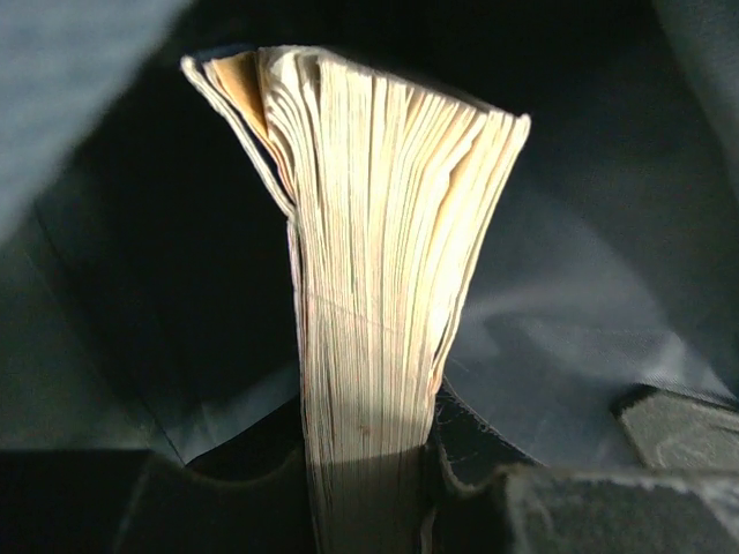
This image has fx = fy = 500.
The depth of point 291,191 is 77 mm.
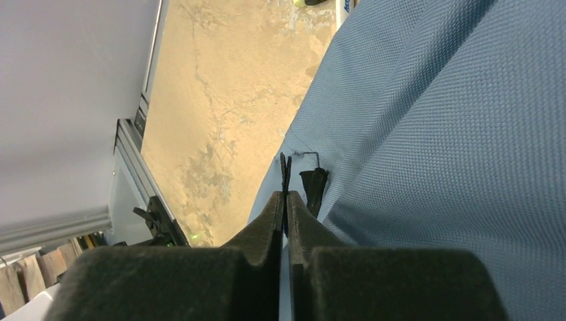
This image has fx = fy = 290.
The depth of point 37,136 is 500 mm.
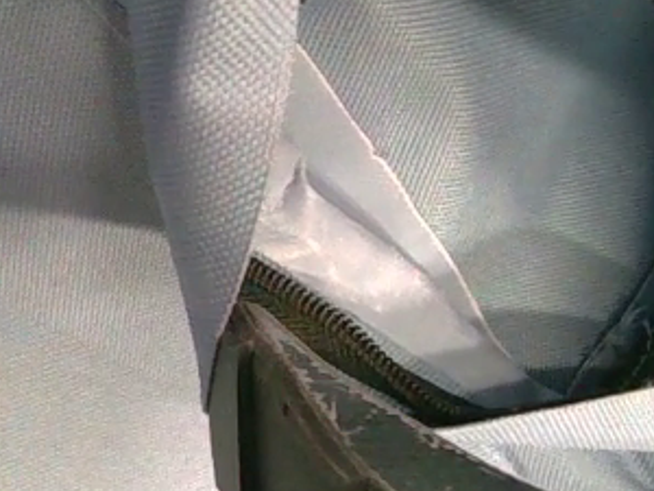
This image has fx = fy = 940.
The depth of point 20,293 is 161 mm.
